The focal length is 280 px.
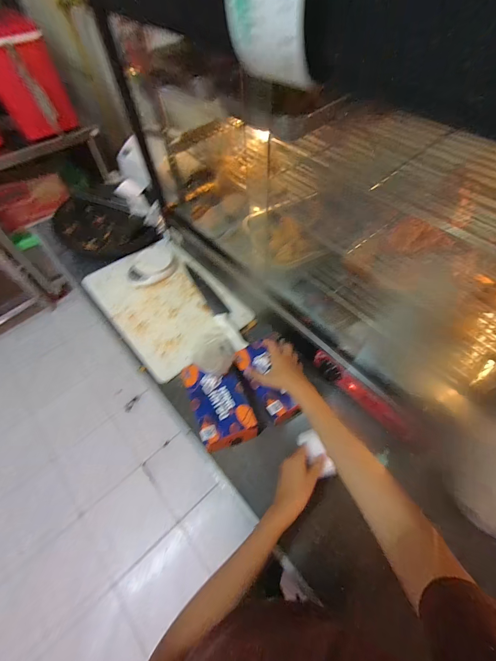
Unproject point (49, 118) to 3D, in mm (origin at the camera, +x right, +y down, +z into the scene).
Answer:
(-899, -960, 1265)

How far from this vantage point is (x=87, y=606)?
1.079 meters

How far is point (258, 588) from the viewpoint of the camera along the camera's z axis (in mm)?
471

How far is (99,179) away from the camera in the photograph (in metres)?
1.561

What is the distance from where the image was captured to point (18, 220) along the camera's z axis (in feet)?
4.700

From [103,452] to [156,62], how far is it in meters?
1.480

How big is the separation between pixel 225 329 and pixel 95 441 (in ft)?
3.699

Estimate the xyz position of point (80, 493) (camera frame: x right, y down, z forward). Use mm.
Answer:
(-768, 747, 1279)

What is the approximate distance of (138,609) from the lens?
106.3cm

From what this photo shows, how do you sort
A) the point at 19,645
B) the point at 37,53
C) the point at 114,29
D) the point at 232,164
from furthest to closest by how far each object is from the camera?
the point at 37,53
the point at 19,645
the point at 232,164
the point at 114,29

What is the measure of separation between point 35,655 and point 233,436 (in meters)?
1.291

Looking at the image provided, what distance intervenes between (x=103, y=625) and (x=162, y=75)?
5.779 ft

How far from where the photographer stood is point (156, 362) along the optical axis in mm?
688

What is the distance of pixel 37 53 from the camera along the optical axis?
1.146 meters

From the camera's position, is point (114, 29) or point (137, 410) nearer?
point (114, 29)

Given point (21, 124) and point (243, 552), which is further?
point (21, 124)

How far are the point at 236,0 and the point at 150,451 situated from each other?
58.37 inches

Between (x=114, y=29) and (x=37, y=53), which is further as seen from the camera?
(x=37, y=53)

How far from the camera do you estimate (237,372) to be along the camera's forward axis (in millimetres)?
625

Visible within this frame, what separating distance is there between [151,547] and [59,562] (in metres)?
0.380

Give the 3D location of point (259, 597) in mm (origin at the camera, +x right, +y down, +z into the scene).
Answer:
(19, 442, 463)

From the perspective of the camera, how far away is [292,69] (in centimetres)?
25.5

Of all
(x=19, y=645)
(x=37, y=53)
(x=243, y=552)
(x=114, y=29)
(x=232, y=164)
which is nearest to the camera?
(x=243, y=552)
